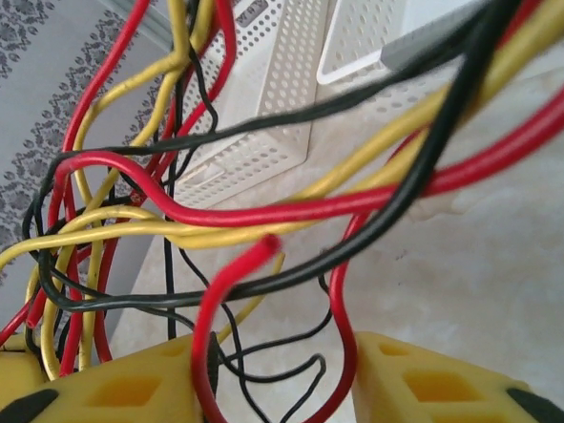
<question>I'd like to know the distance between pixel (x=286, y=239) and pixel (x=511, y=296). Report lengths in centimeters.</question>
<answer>roughly 21.0 cm</answer>
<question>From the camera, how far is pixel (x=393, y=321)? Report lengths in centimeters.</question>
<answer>Estimated at 25.3 cm.</answer>
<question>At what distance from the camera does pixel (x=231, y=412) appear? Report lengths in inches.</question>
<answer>Looks like 12.9 in.</answer>
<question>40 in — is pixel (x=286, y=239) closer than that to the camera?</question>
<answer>Yes.</answer>
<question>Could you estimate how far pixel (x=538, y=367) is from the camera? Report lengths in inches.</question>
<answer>Around 7.3 in.</answer>
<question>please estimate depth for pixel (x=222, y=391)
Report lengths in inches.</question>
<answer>That's 13.6 in.</answer>
